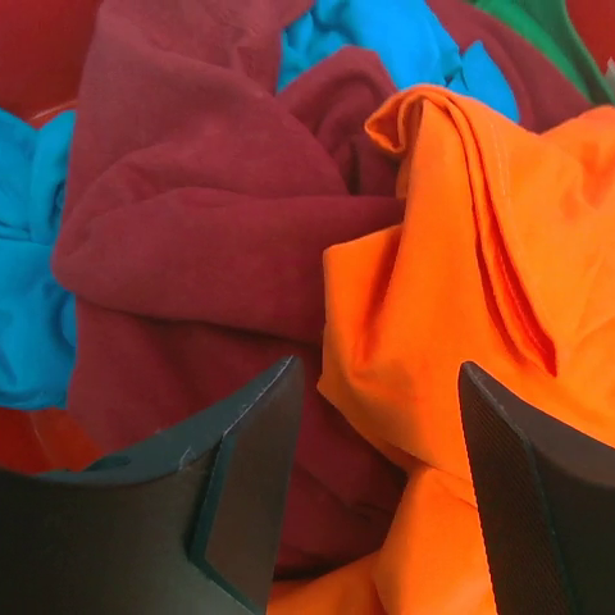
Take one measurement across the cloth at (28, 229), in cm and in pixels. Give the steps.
Physical size ≈ 15.0 cm
Opposite edges: (28, 126), (28, 410)
Size in the image = 410 − 126 = 284 px
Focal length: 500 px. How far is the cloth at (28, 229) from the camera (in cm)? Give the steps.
Depth = focal length × physical size ÷ size in the image = 500 × 15.0 ÷ 284 = 26.4 cm
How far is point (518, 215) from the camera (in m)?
0.19
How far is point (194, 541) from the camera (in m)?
0.07
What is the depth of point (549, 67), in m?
0.30
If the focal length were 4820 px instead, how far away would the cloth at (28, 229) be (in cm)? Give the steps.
Depth = focal length × physical size ÷ size in the image = 4820 × 15.0 ÷ 284 = 254.6 cm
